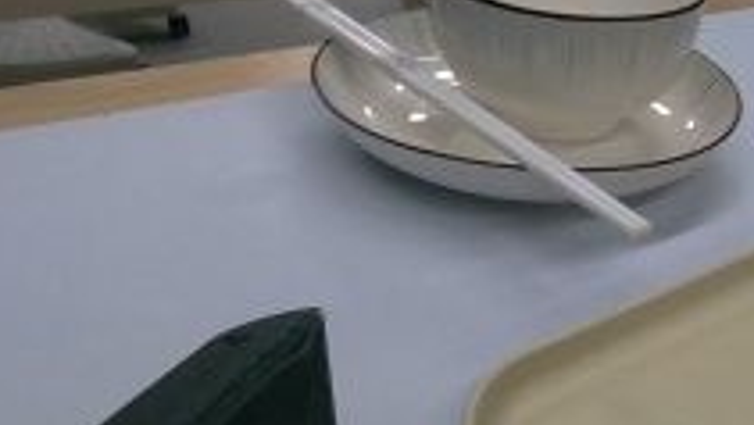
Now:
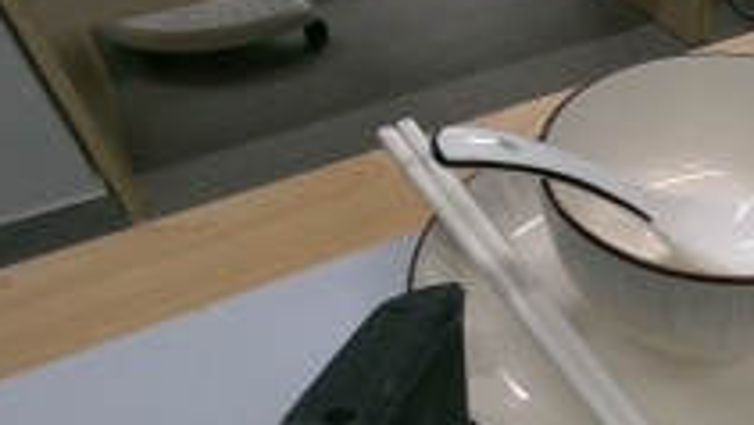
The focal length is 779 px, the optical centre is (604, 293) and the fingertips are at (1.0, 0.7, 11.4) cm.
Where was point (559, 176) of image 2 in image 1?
out of view
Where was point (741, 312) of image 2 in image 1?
[581, 50]
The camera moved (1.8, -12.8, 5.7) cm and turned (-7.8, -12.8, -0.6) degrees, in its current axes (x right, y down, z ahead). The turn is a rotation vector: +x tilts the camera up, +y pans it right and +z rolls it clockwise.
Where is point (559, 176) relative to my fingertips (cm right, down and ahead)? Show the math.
In image 1: out of view, so can't triangulate
Depth ≈ 21.9 cm
Right of the camera = (x − centre x) × depth ÷ focal length = (559 − 604) × 21.9 ÷ 779 = -1.3 cm
Down from the camera = (y − centre y) × depth ÷ focal length = (176 − 293) × 21.9 ÷ 779 = -3.3 cm
Offset = (right, down, depth) − fingertips = (-1.3, -3.3, 21.9) − (1.0, 0.7, 11.4) = (-2.3, -4.0, 10.5) cm
Between the fingers? no
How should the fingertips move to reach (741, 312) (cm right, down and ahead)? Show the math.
In image 1: (581, 50)
Lens distortion: small
Corrected for the turn = (581, 50) rotated by (7.8, 12.8, 0.6) degrees = (764, -78)
Disparity in y = -78 − 312 = -390 px
Pixels from centre = -78 − 293 = -371 px
Depth = (focal length × move down − pixels from centre × move ahead) ÷ disparity = (779 × (-12.8) − (-371) × 5.7) ÷ (-390) = (-9971.2 − (-2114.7)) ÷ (-390) = -7856.5 ÷ (-390) = 20.1 cm
Right of the camera = (x − centre x) × depth ÷ focal length = (741 − 604) × 20.1 ÷ 779 = 3.5 cm
Down from the camera = (y − centre y) × depth ÷ focal length = (312 − 293) × 20.1 ÷ 779 = 0.5 cm
Offset = (right, down, depth) − fingertips = (3.5, 0.5, 20.1) − (1.0, 0.7, 11.4) = (2.5, -0.2, 8.7) cm
Between the fingers? no
